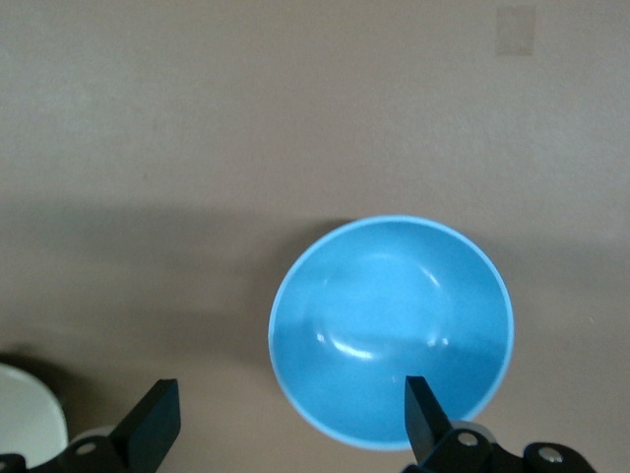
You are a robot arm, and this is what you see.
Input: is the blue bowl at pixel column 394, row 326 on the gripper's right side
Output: yep
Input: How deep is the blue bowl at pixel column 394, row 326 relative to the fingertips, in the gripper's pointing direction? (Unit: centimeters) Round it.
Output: 9 centimeters
